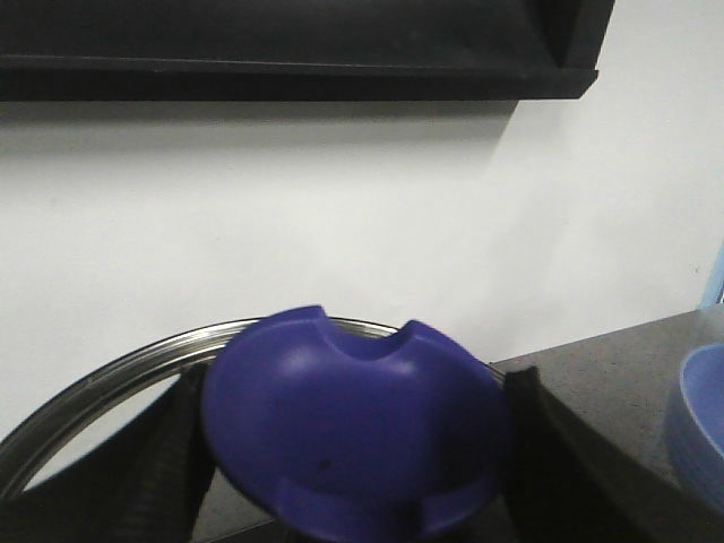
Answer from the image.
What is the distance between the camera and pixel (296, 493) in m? Maybe 0.089 m.
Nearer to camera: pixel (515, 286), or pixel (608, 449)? The nearer one is pixel (608, 449).
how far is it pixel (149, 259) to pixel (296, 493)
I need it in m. About 0.343 m, straight-line.
